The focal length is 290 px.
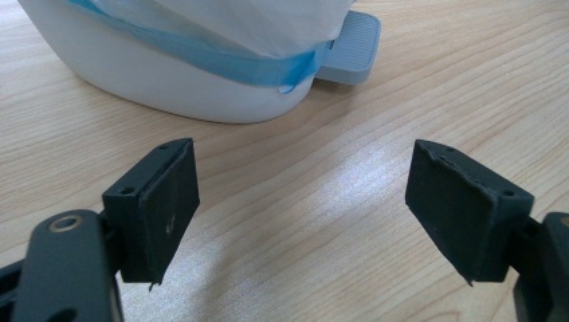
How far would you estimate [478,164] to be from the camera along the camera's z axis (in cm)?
8.4

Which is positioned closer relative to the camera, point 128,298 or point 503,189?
point 503,189

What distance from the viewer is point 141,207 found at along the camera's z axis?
0.069 m

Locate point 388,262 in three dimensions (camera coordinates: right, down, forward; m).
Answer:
(0.050, 0.048, 0.139)

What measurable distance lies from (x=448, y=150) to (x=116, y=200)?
3.86 inches

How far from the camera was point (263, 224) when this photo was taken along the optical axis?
14.4 centimetres

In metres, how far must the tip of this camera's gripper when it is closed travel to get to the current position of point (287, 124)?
0.078

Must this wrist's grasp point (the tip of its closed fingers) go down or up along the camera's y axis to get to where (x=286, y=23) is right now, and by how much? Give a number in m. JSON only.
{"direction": "up", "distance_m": 0.043}

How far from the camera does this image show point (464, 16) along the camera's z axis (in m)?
0.283

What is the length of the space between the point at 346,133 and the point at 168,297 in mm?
131

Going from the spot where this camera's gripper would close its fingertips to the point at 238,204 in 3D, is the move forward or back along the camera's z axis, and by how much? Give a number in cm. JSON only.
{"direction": "forward", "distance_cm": 4.1}

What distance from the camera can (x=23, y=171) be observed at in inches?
5.87

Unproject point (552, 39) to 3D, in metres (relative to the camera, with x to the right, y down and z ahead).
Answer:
(0.251, -0.114, 0.272)

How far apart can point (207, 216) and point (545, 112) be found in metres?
0.247

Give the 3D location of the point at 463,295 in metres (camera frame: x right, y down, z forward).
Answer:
(0.082, 0.062, 0.133)

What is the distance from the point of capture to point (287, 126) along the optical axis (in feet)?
0.596

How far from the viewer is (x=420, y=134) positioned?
0.187 metres

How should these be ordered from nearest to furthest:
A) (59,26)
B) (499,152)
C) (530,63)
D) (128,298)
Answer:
(128,298), (59,26), (499,152), (530,63)

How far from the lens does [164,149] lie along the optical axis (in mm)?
94

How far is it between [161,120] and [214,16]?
0.302 feet

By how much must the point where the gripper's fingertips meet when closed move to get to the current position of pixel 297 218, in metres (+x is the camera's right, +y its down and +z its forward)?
(0.002, 0.033, 0.040)

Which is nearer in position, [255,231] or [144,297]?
[144,297]

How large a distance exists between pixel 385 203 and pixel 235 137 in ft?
0.305

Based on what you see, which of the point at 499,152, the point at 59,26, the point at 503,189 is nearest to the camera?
the point at 503,189

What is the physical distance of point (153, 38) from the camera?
12.2 cm

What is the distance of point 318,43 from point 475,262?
3.92 inches

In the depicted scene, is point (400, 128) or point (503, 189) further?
point (400, 128)
